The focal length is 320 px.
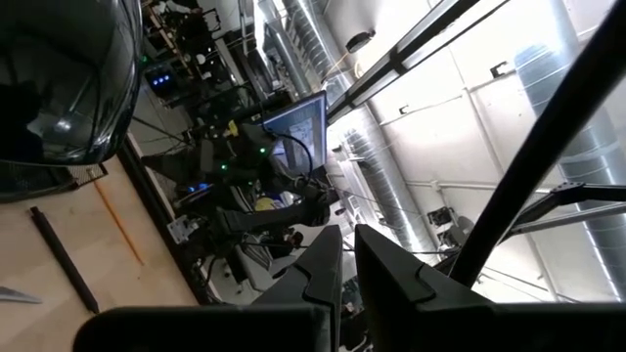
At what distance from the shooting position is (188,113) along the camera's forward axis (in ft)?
16.473

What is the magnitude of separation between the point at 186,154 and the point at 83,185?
0.155m

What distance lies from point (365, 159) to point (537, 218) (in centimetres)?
400.4

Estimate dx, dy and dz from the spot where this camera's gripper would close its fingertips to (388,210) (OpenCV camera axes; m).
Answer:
(1.123, 0.464, 4.785)

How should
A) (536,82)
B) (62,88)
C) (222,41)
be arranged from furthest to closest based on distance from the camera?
(222,41), (536,82), (62,88)

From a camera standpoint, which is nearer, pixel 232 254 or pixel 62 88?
pixel 62 88

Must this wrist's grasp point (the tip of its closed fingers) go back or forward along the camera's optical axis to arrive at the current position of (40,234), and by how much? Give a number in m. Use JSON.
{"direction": "forward", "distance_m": 0.243}

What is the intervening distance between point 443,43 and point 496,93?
1.068m

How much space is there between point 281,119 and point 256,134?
85.0cm

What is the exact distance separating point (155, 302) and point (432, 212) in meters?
4.147

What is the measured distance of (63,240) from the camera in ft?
1.259

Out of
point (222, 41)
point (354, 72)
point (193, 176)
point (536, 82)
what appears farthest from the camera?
point (222, 41)

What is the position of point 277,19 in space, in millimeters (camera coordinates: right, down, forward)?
(-623, -2624, 5159)

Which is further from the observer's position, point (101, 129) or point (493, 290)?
point (493, 290)

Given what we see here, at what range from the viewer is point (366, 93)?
301.0cm

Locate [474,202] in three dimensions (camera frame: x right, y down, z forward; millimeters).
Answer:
(1798, 265, 3555)

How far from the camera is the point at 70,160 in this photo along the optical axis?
102 millimetres

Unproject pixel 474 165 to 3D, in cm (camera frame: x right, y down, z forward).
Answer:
(165.9, -14.2, 328.0)

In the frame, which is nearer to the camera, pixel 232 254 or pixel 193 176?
pixel 193 176

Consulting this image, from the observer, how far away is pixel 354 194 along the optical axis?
5263 mm

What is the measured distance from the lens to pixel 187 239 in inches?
29.62

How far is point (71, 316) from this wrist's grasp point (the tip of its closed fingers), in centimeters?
37.9

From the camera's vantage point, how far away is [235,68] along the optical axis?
5.048 metres

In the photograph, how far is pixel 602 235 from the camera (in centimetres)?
186.8

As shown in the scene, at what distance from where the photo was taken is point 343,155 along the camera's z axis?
17.165 feet

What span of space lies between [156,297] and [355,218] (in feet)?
16.084

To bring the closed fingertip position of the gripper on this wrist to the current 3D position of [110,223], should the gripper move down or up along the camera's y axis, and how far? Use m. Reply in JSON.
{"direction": "down", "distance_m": 0.052}
